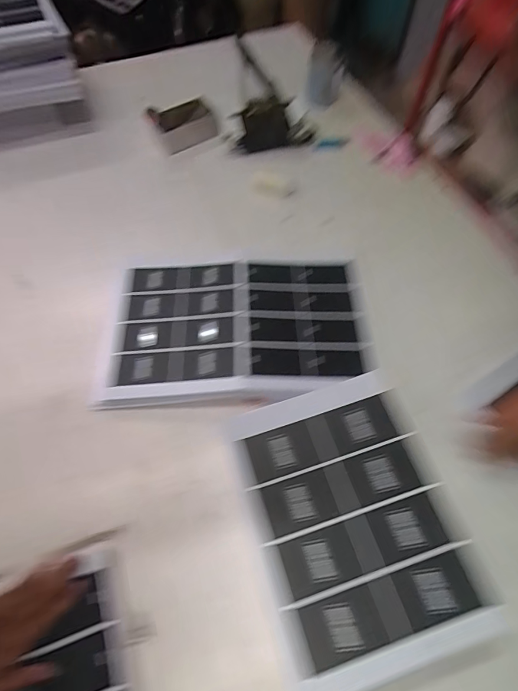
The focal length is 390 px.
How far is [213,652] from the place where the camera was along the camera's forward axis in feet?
1.702

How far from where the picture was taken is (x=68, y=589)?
52.3 cm

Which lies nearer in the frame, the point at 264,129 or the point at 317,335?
the point at 317,335

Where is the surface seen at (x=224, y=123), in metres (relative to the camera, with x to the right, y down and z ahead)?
(-0.090, -0.580, 1.026)

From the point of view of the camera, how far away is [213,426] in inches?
25.82

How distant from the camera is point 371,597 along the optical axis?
17.46 inches

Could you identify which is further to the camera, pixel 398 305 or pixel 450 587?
pixel 398 305

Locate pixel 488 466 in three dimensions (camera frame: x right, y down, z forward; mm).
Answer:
(359, 190, 613)

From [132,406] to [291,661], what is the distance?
0.433 m

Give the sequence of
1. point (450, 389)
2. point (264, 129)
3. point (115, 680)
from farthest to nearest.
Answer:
point (264, 129) → point (450, 389) → point (115, 680)

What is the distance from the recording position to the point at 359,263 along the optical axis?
0.806 metres

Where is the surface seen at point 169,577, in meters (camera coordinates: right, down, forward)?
(-0.126, 0.327, 0.554)

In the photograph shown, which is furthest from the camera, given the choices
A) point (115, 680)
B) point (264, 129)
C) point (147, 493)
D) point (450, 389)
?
point (264, 129)

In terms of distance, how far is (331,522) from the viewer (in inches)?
19.21

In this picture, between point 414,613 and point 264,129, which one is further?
point 264,129

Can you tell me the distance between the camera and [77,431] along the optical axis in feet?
2.227

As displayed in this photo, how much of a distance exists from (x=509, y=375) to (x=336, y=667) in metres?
0.540

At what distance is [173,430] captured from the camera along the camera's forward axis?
666 mm

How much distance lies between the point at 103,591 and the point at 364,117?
1358mm

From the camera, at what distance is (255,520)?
577mm

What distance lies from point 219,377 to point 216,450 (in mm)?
121

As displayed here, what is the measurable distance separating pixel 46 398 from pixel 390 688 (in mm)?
679

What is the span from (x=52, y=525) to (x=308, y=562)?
402 mm
